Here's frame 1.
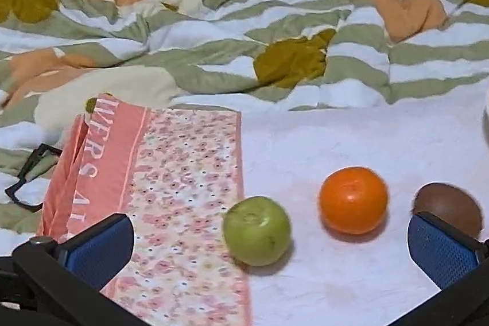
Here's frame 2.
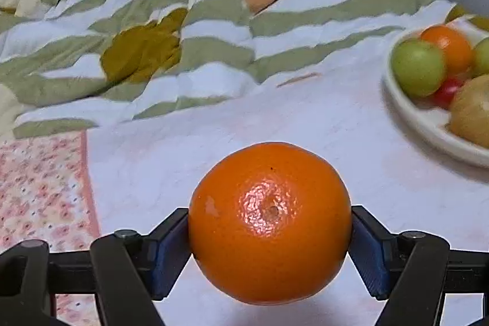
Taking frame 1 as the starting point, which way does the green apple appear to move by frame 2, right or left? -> right
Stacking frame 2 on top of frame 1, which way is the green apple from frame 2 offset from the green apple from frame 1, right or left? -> right
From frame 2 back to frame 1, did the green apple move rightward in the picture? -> no
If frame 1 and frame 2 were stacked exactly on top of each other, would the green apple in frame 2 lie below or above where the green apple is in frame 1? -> above
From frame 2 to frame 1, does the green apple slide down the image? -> yes
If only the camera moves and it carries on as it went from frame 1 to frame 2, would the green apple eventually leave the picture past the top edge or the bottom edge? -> the top edge
